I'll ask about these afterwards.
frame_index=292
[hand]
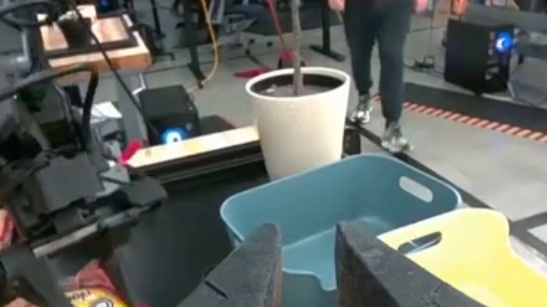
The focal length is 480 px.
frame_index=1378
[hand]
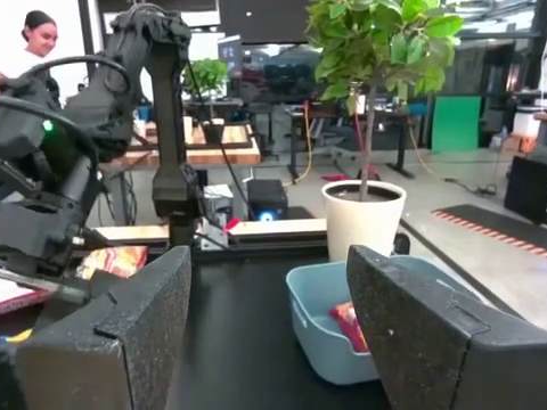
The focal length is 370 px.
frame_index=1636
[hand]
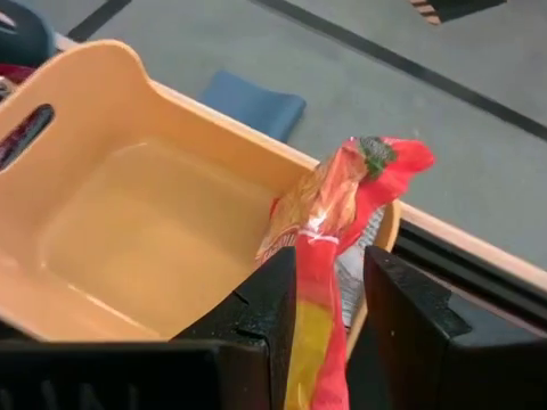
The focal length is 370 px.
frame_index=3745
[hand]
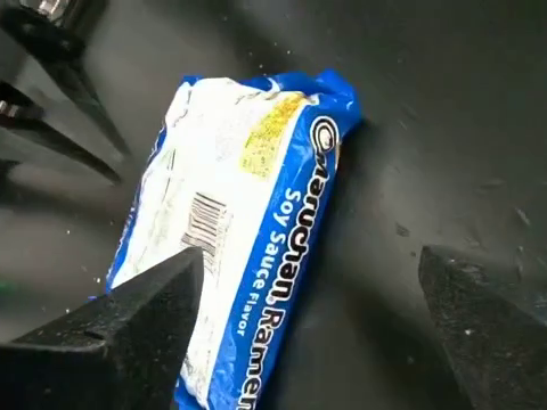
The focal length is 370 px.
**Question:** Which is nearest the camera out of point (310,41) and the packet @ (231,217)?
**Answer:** packet @ (231,217)

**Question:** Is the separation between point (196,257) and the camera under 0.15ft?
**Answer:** no

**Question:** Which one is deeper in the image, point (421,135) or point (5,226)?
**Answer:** point (5,226)

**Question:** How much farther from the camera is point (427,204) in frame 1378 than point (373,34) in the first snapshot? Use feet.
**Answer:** 3.3

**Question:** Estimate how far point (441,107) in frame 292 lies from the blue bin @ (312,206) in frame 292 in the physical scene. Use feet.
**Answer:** 9.4

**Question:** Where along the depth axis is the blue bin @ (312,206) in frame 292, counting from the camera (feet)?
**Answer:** 1.7

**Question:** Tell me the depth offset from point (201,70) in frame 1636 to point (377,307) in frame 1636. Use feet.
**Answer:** -4.1

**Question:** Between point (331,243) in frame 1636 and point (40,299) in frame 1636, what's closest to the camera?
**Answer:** point (331,243) in frame 1636

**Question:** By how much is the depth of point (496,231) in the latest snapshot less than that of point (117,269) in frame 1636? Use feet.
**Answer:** 0.4

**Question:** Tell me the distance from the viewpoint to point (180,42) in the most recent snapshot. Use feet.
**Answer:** 0.8

